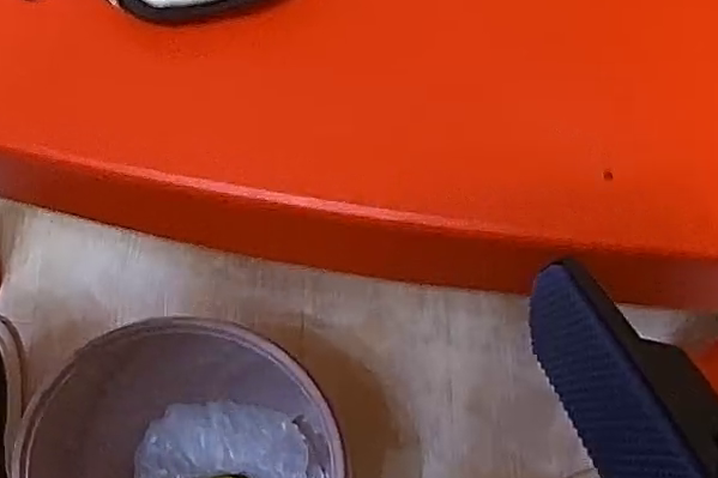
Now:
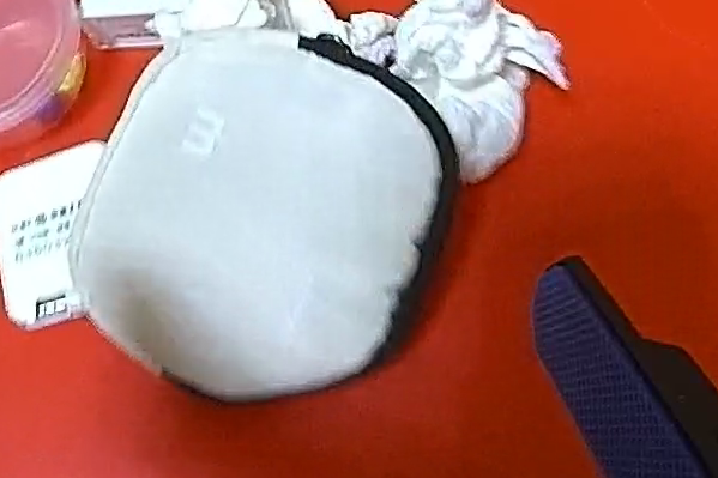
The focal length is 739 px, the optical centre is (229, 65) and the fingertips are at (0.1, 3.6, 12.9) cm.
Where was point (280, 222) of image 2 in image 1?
out of view
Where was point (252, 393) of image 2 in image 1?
[181, 4]
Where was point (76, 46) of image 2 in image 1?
out of view
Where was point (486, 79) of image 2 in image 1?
out of view
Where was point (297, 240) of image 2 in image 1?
out of view
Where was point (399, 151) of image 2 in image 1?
out of view
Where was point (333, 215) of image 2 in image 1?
out of view
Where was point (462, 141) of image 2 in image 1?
out of view
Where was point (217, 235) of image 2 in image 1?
out of view
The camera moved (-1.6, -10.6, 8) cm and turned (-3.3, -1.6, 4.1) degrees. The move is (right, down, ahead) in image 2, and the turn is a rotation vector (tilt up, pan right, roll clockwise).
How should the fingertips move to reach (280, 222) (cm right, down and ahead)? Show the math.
Match in image 1: out of view, so can't triangulate
Estimated depth ≈ 15.5 cm
Right of the camera = (x - centre x) × depth / focal length = (280 - 229) × 15.5 / 739 = 1.1 cm
Down from the camera = (y - centre y) × depth / focal length = (222 - 65) × 15.5 / 739 = 3.3 cm
Offset = (right, down, depth) - fingertips = (1.1, 3.3, 15.5) - (0.1, 3.6, 12.9) = (1.0, -0.3, 2.6) cm
Between the fingers? no
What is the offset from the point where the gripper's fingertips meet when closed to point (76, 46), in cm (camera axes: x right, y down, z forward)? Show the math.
Match in image 1: out of view, so can't triangulate
Estimated depth ≈ 21.3 cm
Right of the camera = (x - centre x) × depth / focal length = (76 - 229) × 21.3 / 739 = -4.4 cm
Down from the camera = (y - centre y) × depth / focal length = (46 - 65) × 21.3 / 739 = -0.5 cm
Offset = (right, down, depth) - fingertips = (-4.4, -0.5, 21.3) - (0.1, 3.6, 12.9) = (-4.5, -4.1, 8.4) cm
Between the fingers? no
